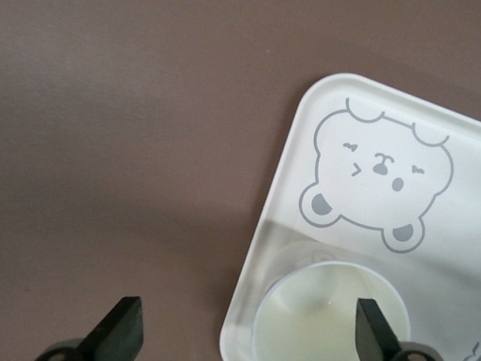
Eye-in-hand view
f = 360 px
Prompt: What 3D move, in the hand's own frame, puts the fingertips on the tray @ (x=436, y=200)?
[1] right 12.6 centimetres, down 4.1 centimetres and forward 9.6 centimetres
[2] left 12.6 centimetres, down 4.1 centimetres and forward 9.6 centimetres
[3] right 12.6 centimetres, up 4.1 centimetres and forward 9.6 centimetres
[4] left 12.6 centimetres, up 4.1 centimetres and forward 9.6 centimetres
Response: 3

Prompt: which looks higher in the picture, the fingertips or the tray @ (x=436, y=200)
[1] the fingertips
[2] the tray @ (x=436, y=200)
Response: 2

